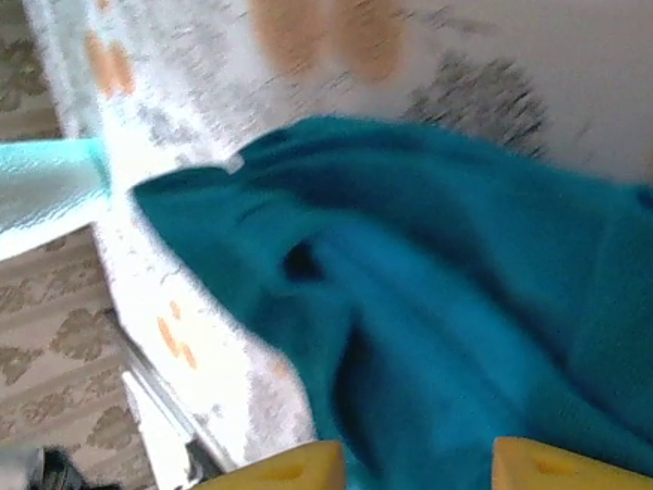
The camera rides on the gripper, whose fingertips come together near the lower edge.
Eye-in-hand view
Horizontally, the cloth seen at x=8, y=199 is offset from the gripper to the left.
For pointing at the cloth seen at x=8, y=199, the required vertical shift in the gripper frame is down.
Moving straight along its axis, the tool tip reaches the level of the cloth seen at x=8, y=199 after 0.275 metres.
